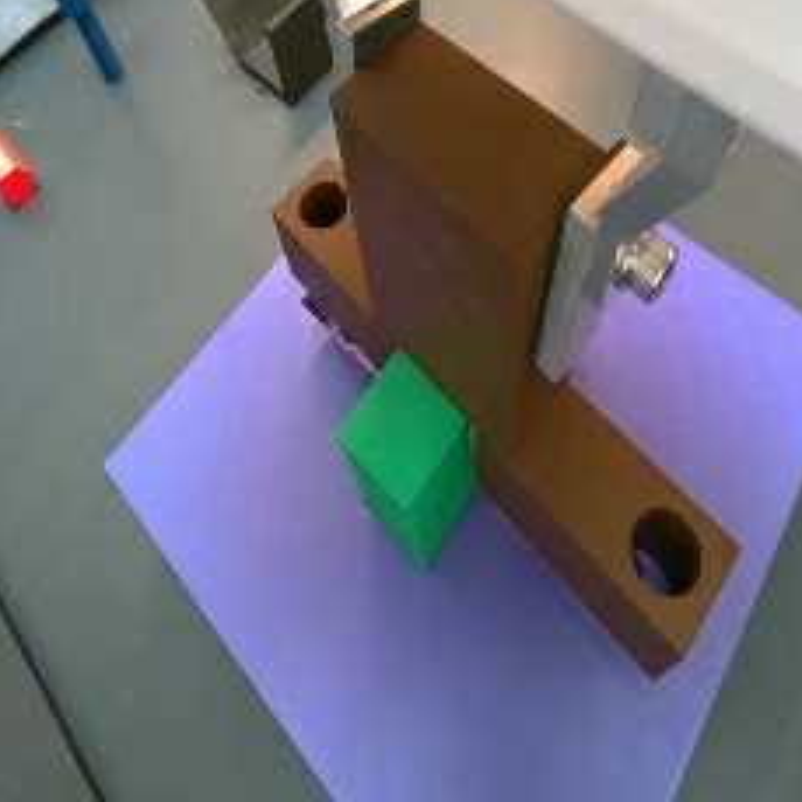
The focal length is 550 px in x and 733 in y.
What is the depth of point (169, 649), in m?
0.258
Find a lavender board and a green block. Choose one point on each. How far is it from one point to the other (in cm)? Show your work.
Lavender board: pixel (478, 677), depth ≈ 19.3 cm
Green block: pixel (411, 453), depth ≈ 16.9 cm
Gap across the image ≈ 6.7 cm
Depth gap = 19.3 - 16.9 = 2.4 cm
Total distance = √(gap across the image² + depth gap²) = √(6.7² + 2.4²) = 7.1 cm
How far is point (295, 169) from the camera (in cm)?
37.2
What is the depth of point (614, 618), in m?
0.175
